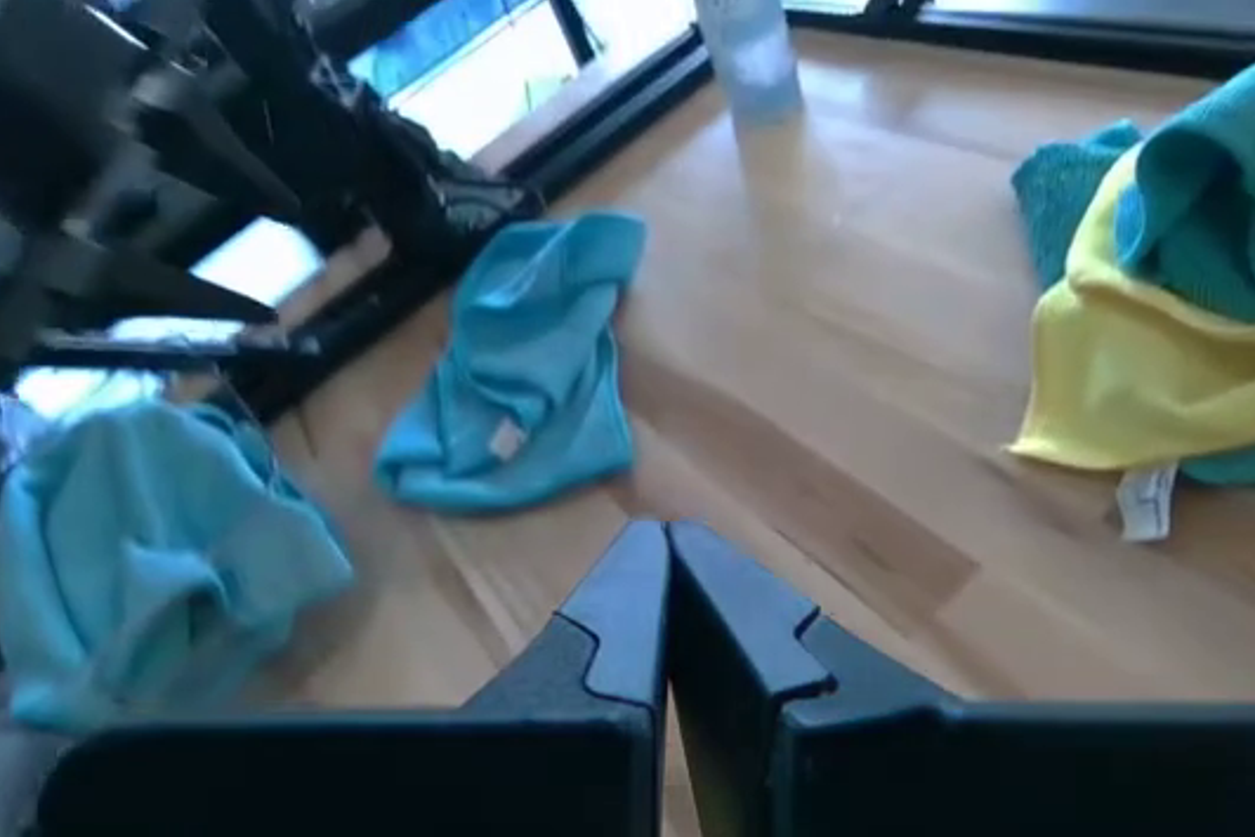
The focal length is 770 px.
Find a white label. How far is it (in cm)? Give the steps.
Position in the image: (1142, 496)
Edges: (1146, 470), (1146, 541)
Size in pixels = 541 − 470 = 71 px
Physical size ≈ 2.7 cm
Depth = focal length × physical size ÷ size in pixels = 770 × 2.7 ÷ 71 = 29.3 cm
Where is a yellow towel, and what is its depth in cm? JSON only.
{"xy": [1168, 383], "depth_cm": 28.5}
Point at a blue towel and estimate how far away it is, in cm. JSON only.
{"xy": [508, 432], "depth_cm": 45.1}
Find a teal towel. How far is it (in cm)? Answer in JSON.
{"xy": [1227, 218], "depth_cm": 29.8}
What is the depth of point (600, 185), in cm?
63.2
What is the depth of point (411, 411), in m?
0.512
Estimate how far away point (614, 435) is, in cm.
42.5
